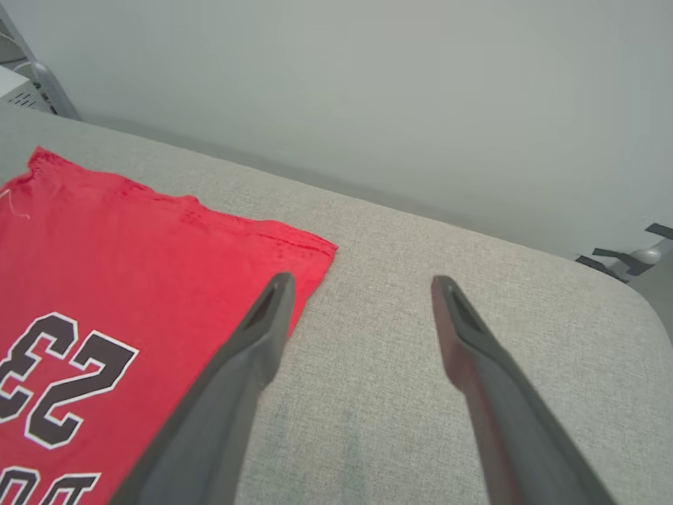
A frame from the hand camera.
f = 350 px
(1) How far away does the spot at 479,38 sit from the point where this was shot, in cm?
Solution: About 38 cm
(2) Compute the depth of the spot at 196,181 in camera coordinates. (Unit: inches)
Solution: About 15 in
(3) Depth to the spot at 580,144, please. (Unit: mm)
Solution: About 432 mm
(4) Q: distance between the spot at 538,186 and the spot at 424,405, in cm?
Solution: About 40 cm
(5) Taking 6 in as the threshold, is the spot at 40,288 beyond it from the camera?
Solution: Yes
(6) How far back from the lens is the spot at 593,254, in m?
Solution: About 0.58 m
